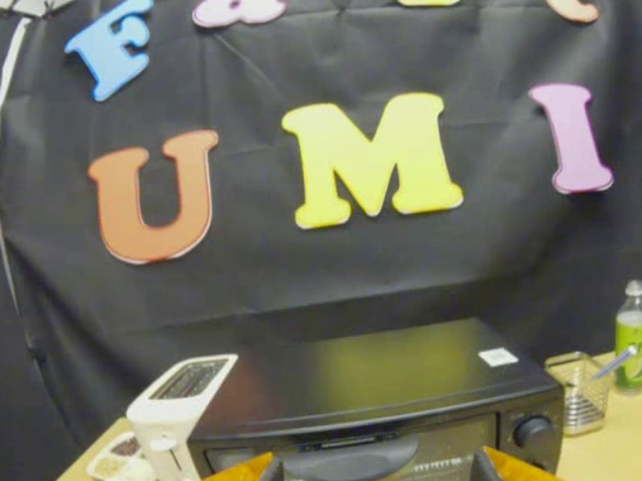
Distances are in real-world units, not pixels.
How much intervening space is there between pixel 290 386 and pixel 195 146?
2.355 ft

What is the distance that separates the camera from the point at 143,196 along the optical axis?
2.889ft

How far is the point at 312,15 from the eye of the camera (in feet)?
3.04

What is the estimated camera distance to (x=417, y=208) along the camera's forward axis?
829mm

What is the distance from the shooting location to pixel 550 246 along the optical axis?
769 mm

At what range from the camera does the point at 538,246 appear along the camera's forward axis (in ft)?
2.51

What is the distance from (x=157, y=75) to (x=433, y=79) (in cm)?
67.5

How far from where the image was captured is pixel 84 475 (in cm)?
45.3

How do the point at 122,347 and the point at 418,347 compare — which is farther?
the point at 122,347

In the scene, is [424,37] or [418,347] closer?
[418,347]

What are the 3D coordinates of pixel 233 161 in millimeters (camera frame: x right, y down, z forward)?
(-192, -202, 885)

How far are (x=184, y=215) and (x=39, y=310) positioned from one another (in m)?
0.46

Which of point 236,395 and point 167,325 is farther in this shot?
point 167,325

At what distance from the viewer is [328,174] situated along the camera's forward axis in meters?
0.86

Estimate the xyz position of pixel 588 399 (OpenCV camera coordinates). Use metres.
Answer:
(0.328, 0.214, 0.398)

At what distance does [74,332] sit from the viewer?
83.1 cm

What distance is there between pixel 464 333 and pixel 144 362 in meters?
0.69

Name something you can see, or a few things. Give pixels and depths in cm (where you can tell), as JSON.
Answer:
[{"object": "control knob", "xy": [529, 429], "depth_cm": 25.6}, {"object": "wire basket", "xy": [580, 390]}, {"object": "small white dish", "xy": [117, 463], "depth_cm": 46.4}, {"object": "white pop-up toaster", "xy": [175, 417], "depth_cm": 38.6}, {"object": "green bottle", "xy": [635, 336], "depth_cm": 43.5}, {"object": "black toaster oven", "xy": [370, 401], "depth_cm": 29.6}]
